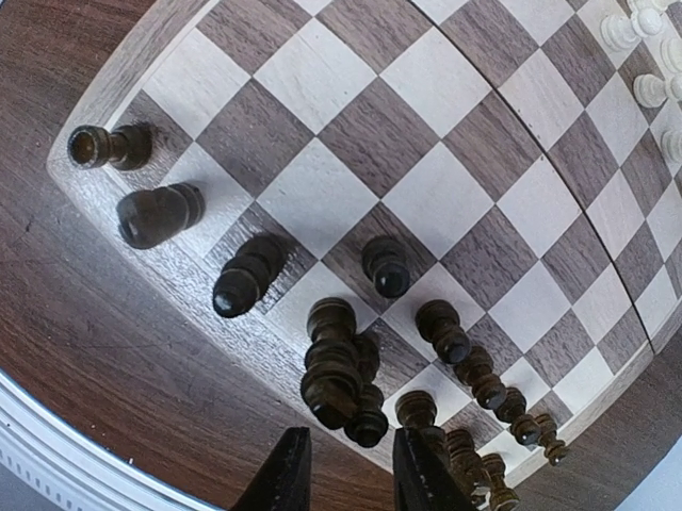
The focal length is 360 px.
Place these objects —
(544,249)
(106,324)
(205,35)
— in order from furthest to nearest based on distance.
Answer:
(106,324) > (544,249) > (205,35)

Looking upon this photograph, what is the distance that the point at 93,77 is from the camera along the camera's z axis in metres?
0.126

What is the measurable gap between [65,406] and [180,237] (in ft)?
0.537

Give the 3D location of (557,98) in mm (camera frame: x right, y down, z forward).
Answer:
(81, -59, 114)

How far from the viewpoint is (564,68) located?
11.1cm

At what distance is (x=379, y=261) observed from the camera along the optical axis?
107mm

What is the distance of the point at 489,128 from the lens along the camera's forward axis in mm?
116

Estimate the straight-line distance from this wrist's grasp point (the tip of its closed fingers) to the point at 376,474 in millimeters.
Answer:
120

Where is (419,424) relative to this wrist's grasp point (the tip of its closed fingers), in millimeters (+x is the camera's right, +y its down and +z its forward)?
(27, 12, 35)

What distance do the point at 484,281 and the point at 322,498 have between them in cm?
16.7

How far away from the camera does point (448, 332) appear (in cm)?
11.0

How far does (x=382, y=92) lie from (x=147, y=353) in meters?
0.161

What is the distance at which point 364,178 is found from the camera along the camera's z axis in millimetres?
119

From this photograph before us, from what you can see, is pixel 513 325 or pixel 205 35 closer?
pixel 205 35

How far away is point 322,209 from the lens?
121mm

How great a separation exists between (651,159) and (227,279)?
0.180 meters

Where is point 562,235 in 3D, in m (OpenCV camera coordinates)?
(0.086, -0.007, 0.127)

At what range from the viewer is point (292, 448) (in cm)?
7.9

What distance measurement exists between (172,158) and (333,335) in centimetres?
8.3

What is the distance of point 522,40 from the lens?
10.8cm

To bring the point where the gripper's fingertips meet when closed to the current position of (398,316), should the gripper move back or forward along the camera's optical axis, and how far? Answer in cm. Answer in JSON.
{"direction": "forward", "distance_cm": 4.0}

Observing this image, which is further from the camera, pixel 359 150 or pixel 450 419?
pixel 450 419

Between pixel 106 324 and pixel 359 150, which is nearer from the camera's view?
pixel 359 150

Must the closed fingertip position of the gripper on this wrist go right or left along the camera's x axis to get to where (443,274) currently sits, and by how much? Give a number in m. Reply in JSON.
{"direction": "right", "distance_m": 0.034}

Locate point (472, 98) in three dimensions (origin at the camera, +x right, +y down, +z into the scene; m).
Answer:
(0.044, -0.054, 0.113)

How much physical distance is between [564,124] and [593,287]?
72 mm

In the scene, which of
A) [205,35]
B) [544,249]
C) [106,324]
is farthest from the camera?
[106,324]
